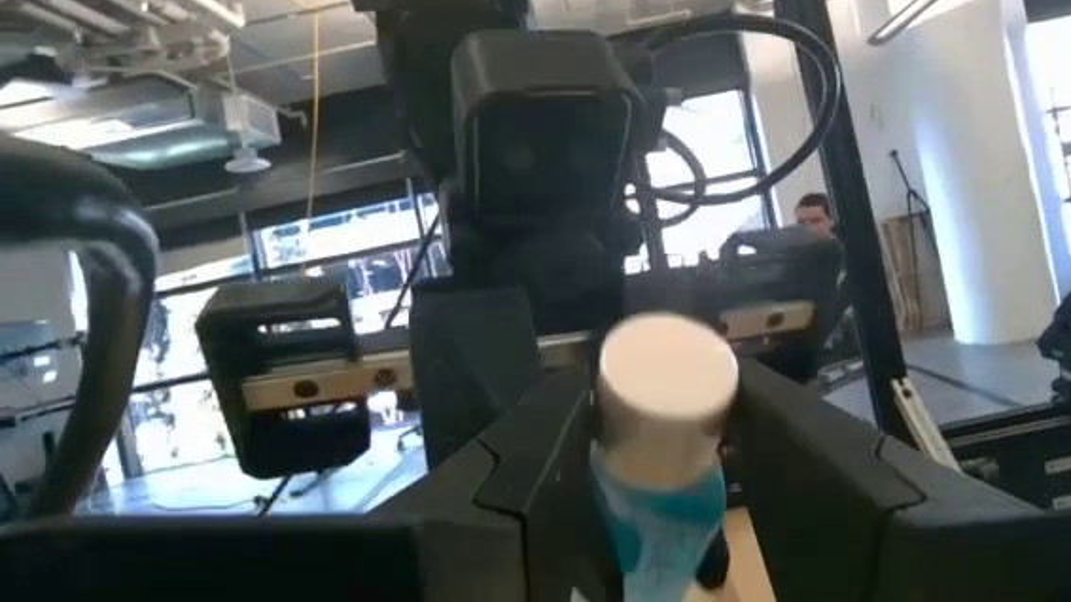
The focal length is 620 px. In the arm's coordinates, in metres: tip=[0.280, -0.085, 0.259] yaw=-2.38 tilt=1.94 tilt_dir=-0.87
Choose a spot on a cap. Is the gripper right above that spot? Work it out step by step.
Cap: pixel (667, 371)
Spot straight below the gripper: (691, 522)
Error right in the picture: about -0.001 m
Error up in the picture: about -0.016 m (measured in the arm's xy plane; from this camera angle, the point appears above the landing spot)
Picture right, in the arm's axes = (cos(yaw), sin(yaw)) = (cos(-2.38), sin(-2.38)) = (-0.724, -0.690)
Picture up, in the arm's axes = (-sin(yaw), cos(yaw)) = (0.690, -0.724)
Move = error right * picture right + error up * picture up = -0.001 * (-0.724, -0.690) + (-0.016) * (0.690, -0.724) = (-0.010, 0.012) m
Goal = tip + move = (0.280, -0.085) + (-0.010, 0.012) = (0.270, -0.073) m
Distance to move = sqrt((-0.010)^2 + 0.012^2) = 0.016 m
Lined up (within 0.02 m)? 0.016 < 0.02, so yes
